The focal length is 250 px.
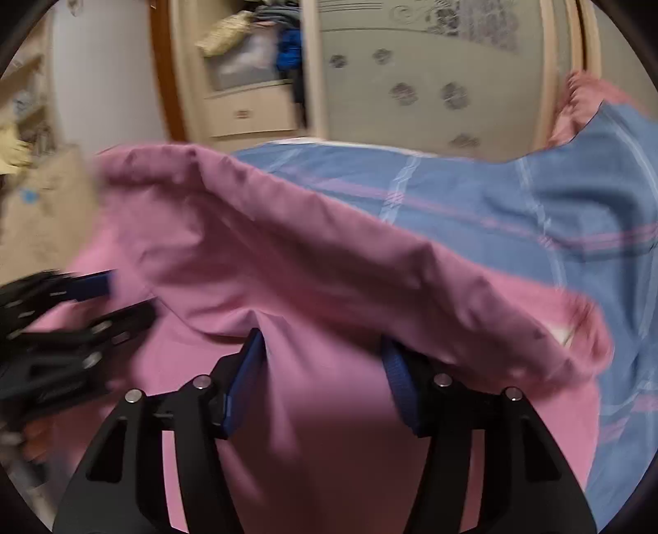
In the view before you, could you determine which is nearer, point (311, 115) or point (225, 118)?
point (311, 115)

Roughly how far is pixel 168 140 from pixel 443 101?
6.551 feet

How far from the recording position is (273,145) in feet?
2.392

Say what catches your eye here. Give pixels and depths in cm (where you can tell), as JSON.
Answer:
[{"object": "frosted sliding door", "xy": [432, 74], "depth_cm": 56.3}, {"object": "blue striped sheet", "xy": [514, 214], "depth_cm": 39.0}, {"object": "pink pillow", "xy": [584, 103]}]

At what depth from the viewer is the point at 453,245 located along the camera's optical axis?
0.341m

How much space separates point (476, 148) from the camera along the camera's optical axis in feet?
2.235

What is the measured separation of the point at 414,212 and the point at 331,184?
0.563 ft

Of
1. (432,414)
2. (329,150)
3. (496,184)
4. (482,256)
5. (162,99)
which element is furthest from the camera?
(162,99)

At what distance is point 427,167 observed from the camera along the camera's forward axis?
1.743 feet

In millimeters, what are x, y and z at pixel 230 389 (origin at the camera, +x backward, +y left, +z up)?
(-68, 30, -37)

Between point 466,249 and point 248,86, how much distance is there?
3.310 ft

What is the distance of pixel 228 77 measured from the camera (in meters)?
0.803

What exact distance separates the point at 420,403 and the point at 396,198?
1.363 ft

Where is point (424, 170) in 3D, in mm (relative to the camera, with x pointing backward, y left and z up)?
(-518, -224, 224)

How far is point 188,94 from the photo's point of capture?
0.788 metres

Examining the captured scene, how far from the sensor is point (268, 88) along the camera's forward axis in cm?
79.4

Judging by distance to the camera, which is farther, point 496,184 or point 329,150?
point 329,150

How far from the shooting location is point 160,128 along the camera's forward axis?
1503mm
